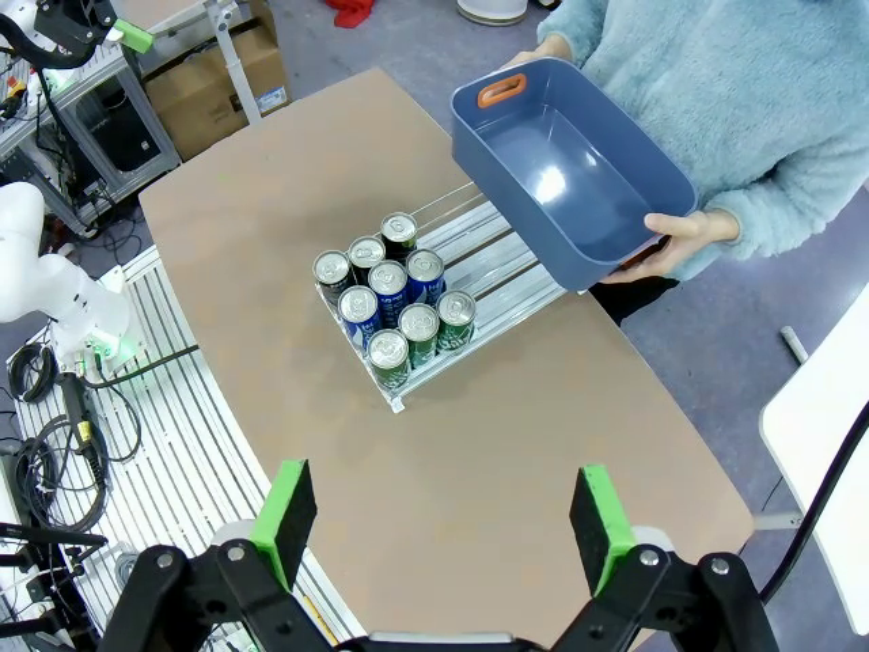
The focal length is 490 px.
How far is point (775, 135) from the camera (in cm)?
44.6
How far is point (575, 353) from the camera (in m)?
0.753
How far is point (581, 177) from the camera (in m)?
0.599
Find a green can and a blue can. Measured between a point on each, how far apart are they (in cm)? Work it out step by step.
Green can: pixel (387, 347), depth ≈ 60.7 cm
Blue can: pixel (357, 304), depth ≈ 62.6 cm
Gap across the image ≈ 6.8 cm
Depth gap = 62.6 − 60.7 = 1.9 cm
Distance = √(gap across the image² + depth gap²) = √(6.8² + 1.9²) = 7.1 cm
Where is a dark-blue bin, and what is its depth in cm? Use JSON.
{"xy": [568, 169], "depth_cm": 60.4}
